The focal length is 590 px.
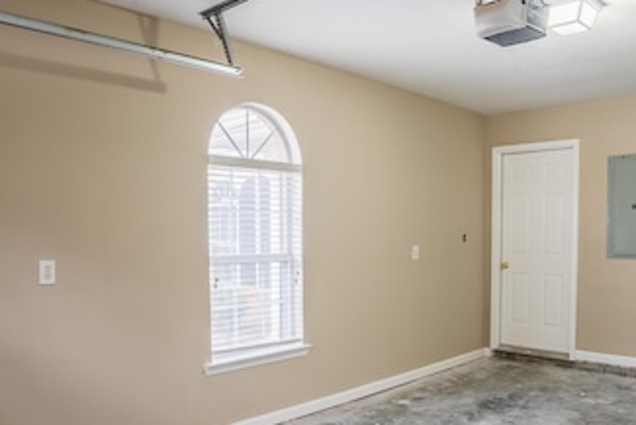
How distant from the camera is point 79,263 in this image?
321 centimetres

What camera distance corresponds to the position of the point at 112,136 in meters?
3.36

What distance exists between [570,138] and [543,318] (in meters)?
1.80

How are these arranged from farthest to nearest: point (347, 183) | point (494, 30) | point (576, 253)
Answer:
point (576, 253), point (347, 183), point (494, 30)

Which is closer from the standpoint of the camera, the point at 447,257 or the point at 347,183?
the point at 347,183

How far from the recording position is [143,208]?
3469mm

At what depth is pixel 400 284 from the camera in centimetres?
507

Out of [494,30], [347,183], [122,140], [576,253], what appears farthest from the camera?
[576,253]

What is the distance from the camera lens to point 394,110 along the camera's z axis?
200 inches

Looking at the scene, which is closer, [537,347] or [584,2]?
[584,2]

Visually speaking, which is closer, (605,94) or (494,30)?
(494,30)

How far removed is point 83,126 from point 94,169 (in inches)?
9.0

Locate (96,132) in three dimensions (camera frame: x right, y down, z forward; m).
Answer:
(-1.17, -0.41, 3.31)

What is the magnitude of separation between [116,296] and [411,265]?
8.89 feet

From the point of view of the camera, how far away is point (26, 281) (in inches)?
119

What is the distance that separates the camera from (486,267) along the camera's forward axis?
20.2 feet

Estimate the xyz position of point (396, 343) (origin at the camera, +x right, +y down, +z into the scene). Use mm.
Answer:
(691, 1154, 5016)

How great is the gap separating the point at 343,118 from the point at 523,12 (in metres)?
2.08

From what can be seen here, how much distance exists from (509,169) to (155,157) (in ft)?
12.8

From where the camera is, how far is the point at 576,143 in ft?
18.4

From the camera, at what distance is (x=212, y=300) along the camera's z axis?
3.80 meters

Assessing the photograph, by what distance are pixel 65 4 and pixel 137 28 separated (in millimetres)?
394

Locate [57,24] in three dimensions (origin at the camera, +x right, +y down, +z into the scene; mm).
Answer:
(-1292, -923, 3156)
